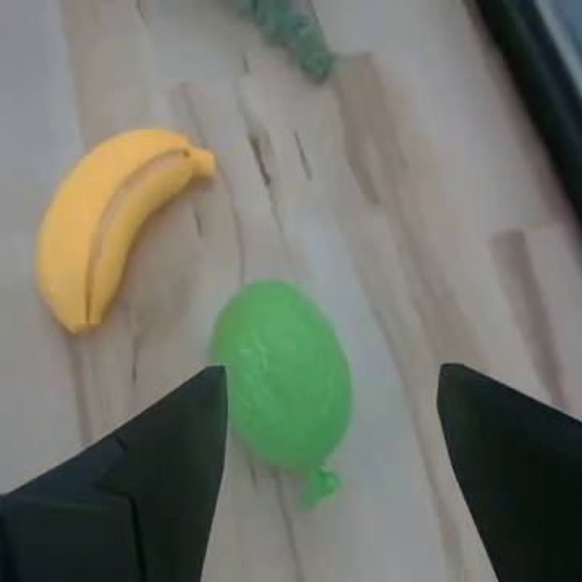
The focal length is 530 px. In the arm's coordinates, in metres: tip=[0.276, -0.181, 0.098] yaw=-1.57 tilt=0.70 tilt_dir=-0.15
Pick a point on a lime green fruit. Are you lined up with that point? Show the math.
Lime green fruit: at (277, 350)
Spot straight below the gripper: (289, 418)
Gap right in the picture ≈ -0.005 m
Gap up in the picture ≈ 0.023 m
Picture right, in the arm's axes = (cos(yaw), sin(yaw)) = (cos(-1.57), sin(-1.57)) = (0.001, -1.000)
Picture up, in the arm's axes = (-sin(yaw), cos(yaw)) = (1.000, 0.001)
Move = gap right · picture right + gap up · picture up = -0.005 · (0.001, -1.000) + 0.023 · (1.000, 0.001) = (0.023, 0.005) m
Target = tip + move = (0.276, -0.181) + (0.023, 0.005) = (0.299, -0.176) m
Length of the move = √(0.023² + 0.005²) = 0.024 m
Lined up (within 0.02 m)? 0.024 ≥ 0.02, so no
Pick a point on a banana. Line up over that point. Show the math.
Banana: at (141, 167)
Spot straight below the gripper: (289, 418)
Gap right in the picture ≈ -0.059 m
Gap up in the picture ≈ 0.100 m
Picture right, in the arm's axes = (cos(yaw), sin(yaw)) = (cos(-1.57), sin(-1.57)) = (0.001, -1.000)
Picture up, in the arm's axes = (-sin(yaw), cos(yaw)) = (1.000, 0.001)
Move = gap right · picture right + gap up · picture up = -0.059 · (0.001, -1.000) + 0.100 · (1.000, 0.001) = (0.100, 0.059) m
Target = tip + move = (0.276, -0.181) + (0.100, 0.059) = (0.376, -0.122) m
Length of the move = √(0.100² + 0.059²) = 0.116 m
Lined up to begin with (within 0.02 m)? 0.116 ≥ 0.02, so no
